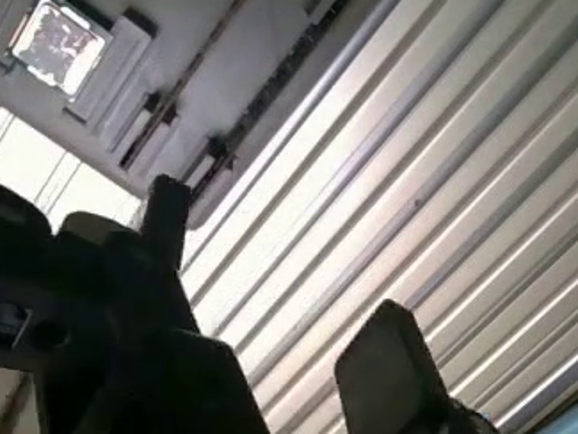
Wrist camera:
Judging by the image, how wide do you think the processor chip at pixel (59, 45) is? About 35 millimetres, judging by the image.
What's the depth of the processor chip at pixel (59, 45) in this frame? It's about 314 millimetres away.
